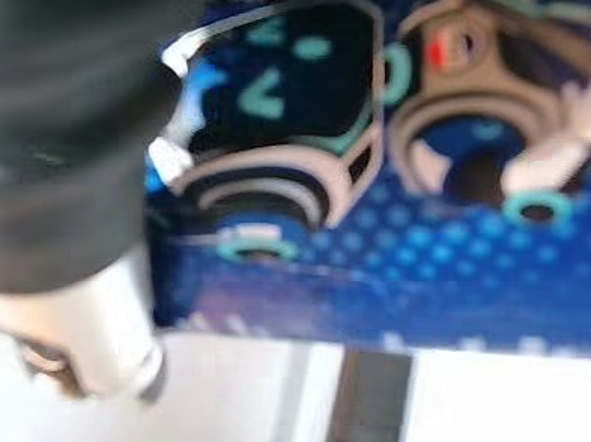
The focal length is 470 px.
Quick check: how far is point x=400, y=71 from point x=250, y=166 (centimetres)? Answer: Approximately 2.4 cm
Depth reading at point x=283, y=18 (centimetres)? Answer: Approximately 7.0 cm
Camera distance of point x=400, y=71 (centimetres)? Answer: Approximately 6.8 cm
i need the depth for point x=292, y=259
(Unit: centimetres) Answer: Approximately 7.7 cm
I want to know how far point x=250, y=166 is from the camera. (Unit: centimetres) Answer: Approximately 6.7 cm
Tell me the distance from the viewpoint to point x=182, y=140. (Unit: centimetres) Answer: Approximately 7.1 cm
